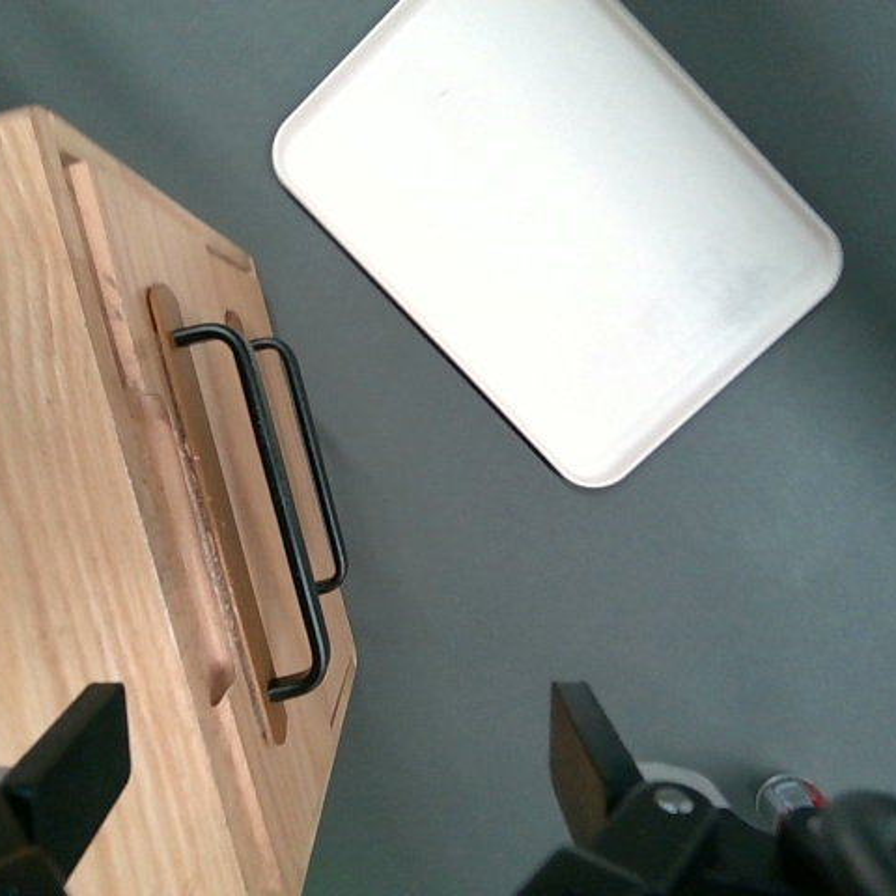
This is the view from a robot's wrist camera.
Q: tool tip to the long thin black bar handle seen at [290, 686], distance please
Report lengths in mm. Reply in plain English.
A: Measured from the fingertips, the long thin black bar handle seen at [290, 686] is 169 mm away.
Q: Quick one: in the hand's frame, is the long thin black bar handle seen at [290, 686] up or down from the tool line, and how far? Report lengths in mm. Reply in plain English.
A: For the arm to point straight at the long thin black bar handle seen at [290, 686], its up/down shift in the end effector's frame is 70 mm down.
